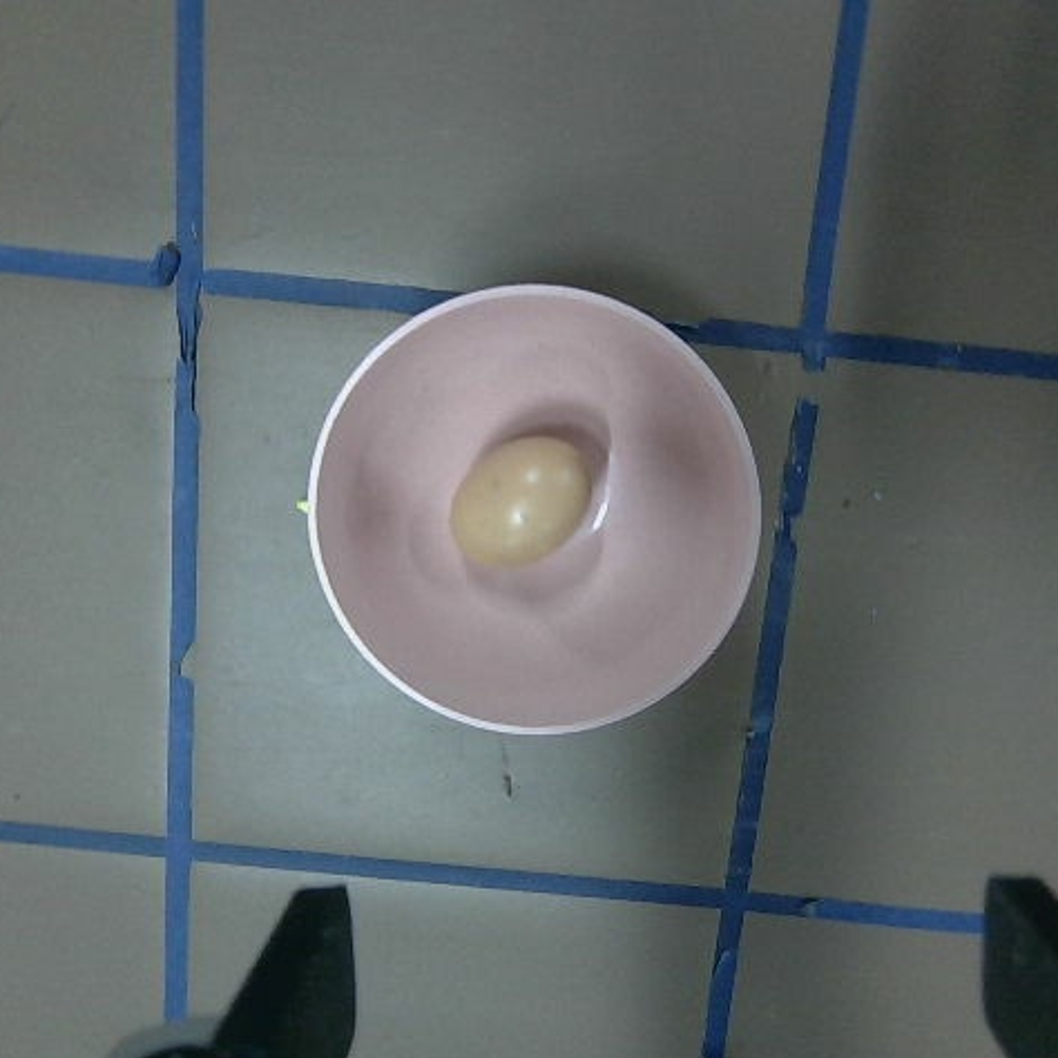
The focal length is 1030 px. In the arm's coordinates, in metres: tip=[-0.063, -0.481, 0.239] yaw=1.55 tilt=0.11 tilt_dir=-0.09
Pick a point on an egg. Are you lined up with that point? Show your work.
Egg: pixel (521, 501)
Where the gripper would land: (616, 551)
Offset right in the picture ≈ -0.035 m
Offset up in the picture ≈ 0.022 m
Picture right, in the arm's axes = (cos(yaw), sin(yaw)) = (cos(1.55), sin(1.55)) = (0.021, 1.000)
Picture up, in the arm's axes = (-sin(yaw), cos(yaw)) = (-1.000, 0.021)
Move = offset right × picture right + offset up × picture up = -0.035 × (0.021, 1.000) + 0.022 × (-1.000, 0.021) = (-0.023, -0.035) m
Goal = tip + move = (-0.063, -0.481) + (-0.023, -0.035) = (-0.086, -0.516) m
Length of the move = √((-0.023)² + (-0.035)²) = 0.042 m
Lined up (within 0.02 m)? 0.042 ≥ 0.02, so no
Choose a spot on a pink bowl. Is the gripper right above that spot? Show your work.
Pink bowl: pixel (556, 646)
Where the gripper would land: (616, 551)
Offset right in the picture ≈ -0.023 m
Offset up in the picture ≈ -0.033 m
Picture right, in the arm's axes = (cos(yaw), sin(yaw)) = (cos(1.55), sin(1.55)) = (0.021, 1.000)
Picture up, in the arm's axes = (-sin(yaw), cos(yaw)) = (-1.000, 0.021)
Move = offset right × picture right + offset up × picture up = -0.023 × (0.021, 1.000) + (-0.033) × (-1.000, 0.021) = (0.033, -0.024) m
Goal = tip + move = (-0.063, -0.481) + (0.033, -0.024) = (-0.030, -0.505) m
Length of the move = √(0.033² + (-0.024)²) = 0.041 m
Lined up (within 0.02 m)? 0.041 ≥ 0.02, so no
